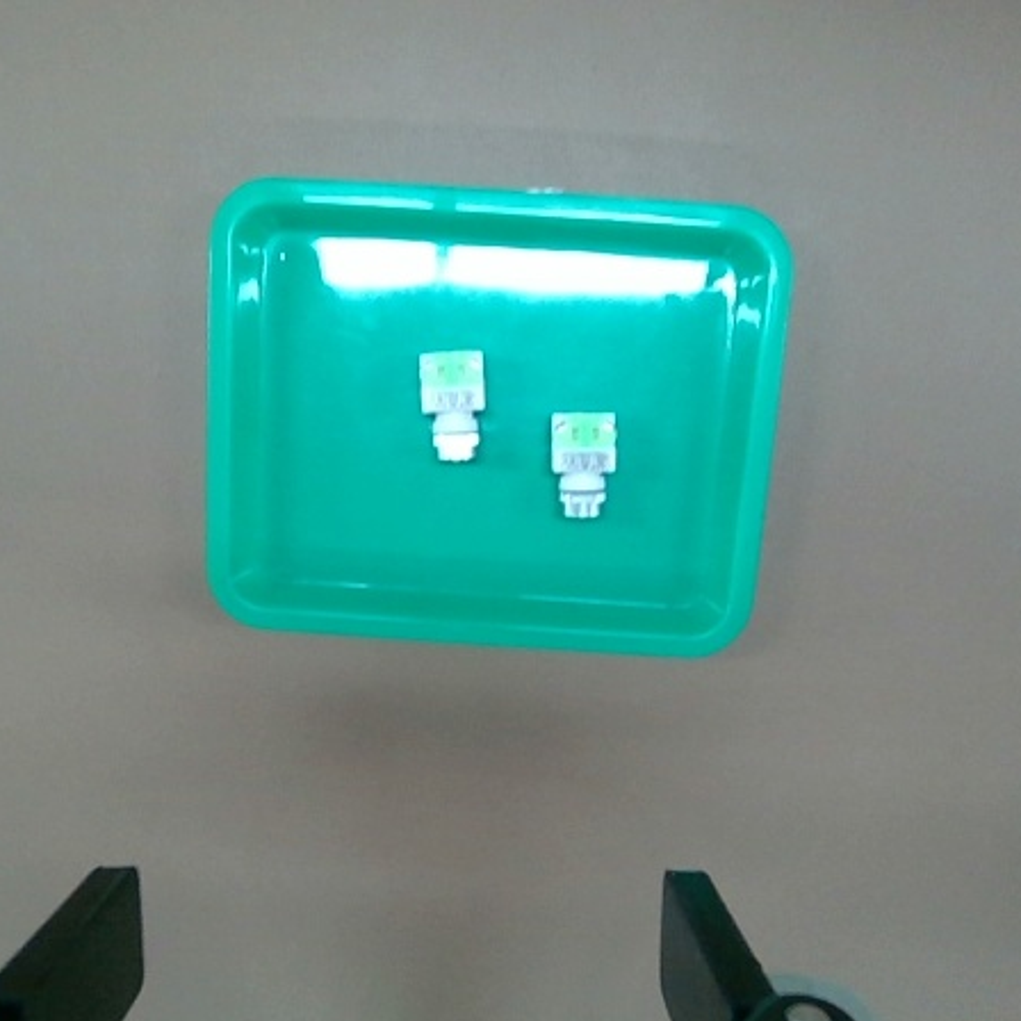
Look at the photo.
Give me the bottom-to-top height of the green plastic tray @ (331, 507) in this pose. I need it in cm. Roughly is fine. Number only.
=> 3
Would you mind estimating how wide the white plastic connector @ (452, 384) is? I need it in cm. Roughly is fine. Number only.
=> 4
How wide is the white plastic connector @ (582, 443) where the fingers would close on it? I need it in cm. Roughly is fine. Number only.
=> 4
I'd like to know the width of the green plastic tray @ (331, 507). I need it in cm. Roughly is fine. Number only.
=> 33
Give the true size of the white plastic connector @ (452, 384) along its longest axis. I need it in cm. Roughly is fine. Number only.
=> 6
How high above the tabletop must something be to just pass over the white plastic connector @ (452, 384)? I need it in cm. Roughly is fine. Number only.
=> 2
